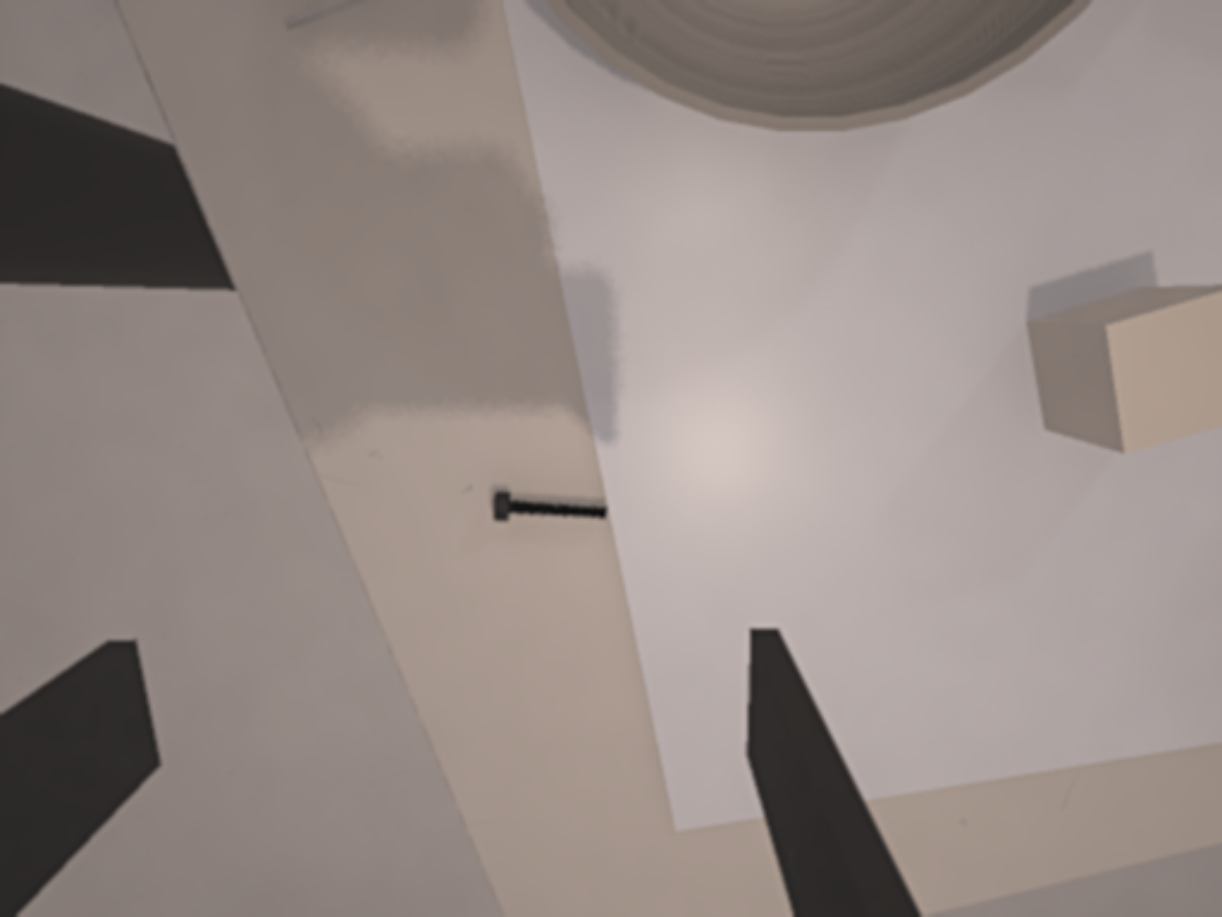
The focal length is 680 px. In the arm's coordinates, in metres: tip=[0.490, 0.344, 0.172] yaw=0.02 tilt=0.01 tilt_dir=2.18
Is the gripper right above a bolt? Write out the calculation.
Bolt: pixel (547, 509)
Going straight down, the gripper lands at: (538, 487)
Gap right in the image: about 0.004 m
Gap up in the image: about -0.005 m
Image right, in the arm's axes = (cos(yaw), sin(yaw)) = (cos(0.02), sin(0.02)) = (1.000, 0.020)
Image up, in the arm's axes = (-sin(yaw), cos(yaw)) = (-0.020, 1.000)
Move = gap right * image right + gap up * image up = 0.004 * (1.000, 0.020) + (-0.005) * (-0.020, 1.000) = (0.004, -0.005) m
Goal = tip + move = (0.490, 0.344) + (0.004, -0.005) = (0.494, 0.339) m
Length of the move = sqrt(0.004^2 + (-0.005)^2) = 0.006 m
Lined up (within 0.02 m)? 0.006 < 0.02, so yes
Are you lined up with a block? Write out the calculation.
Block: pixel (1132, 366)
Going straight down, the gripper lands at: (538, 487)
Gap right in the image: about 0.154 m
Gap up in the image: about 0.038 m
Image right, in the arm's axes = (cos(yaw), sin(yaw)) = (cos(0.02), sin(0.02)) = (1.000, 0.020)
Image up, in the arm's axes = (-sin(yaw), cos(yaw)) = (-0.020, 1.000)
Move = gap right * image right + gap up * image up = 0.154 * (1.000, 0.020) + 0.038 * (-0.020, 1.000) = (0.153, 0.041) m
Goal = tip + move = (0.490, 0.344) + (0.153, 0.041) = (0.643, 0.385) m
Length of the move = sqrt(0.153^2 + 0.041^2) = 0.158 m
Lined up (within 0.02 m)? 0.158 >= 0.02, so no
